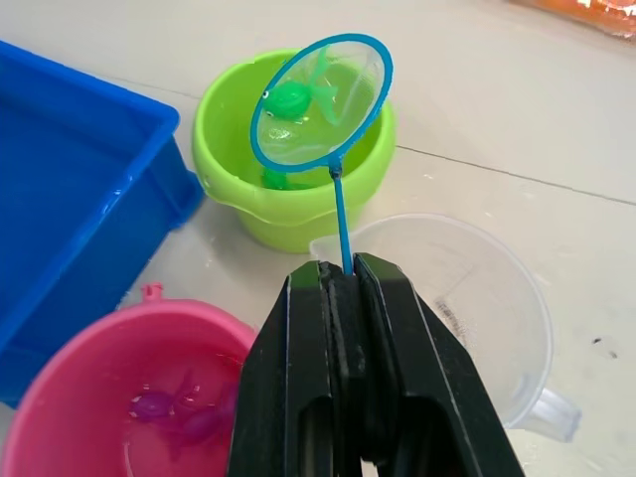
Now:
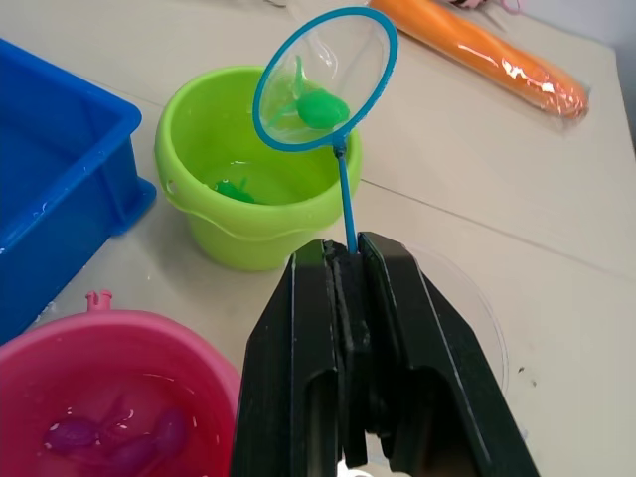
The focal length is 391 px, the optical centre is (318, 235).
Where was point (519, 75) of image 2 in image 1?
[594, 1]
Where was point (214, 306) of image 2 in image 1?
[266, 289]
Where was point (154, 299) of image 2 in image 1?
[213, 285]
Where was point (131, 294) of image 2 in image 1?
[193, 281]
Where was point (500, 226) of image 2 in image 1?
[566, 184]
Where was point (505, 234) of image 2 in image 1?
[572, 192]
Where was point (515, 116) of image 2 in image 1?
[589, 53]
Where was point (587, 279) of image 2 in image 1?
out of view
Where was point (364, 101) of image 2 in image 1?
moved
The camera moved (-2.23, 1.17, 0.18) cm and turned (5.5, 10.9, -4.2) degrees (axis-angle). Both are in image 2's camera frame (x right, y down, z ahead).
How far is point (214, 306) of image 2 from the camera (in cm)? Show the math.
In image 1: (266, 289)
Lens distortion: small
Corrected for the turn = (266, 289) rotated by (-5.5, -10.9, 4.2) degrees = (180, 324)
Parallax in x = 180 - 214 = -34 px
Pixels from centre = 180 - 318 = -138 px
Depth = (focal length * move right - pixels from centre * move ahead) / parallax = (391 * (-2.23) - (-138) * 0.18) / (-34) = (-871.93 - (-24.84)) / (-34) = -847.09 / (-34) = 24.9 cm
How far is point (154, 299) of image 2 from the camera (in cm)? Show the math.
In image 1: (213, 285)
Lens distortion: small
Corrected for the turn = (213, 285) rotated by (-5.5, -10.9, 4.2) degrees = (120, 318)
Parallax in x = 120 - 154 = -34 px
Pixels from centre = 120 - 318 = -198 px
Depth = (focal length * move right - pixels from centre * move ahead) / parallax = (391 * (-2.23) - (-198) * 0.18) / (-34) = (-871.93 - (-35.64)) / (-34) = -836.29 / (-34) = 24.6 cm
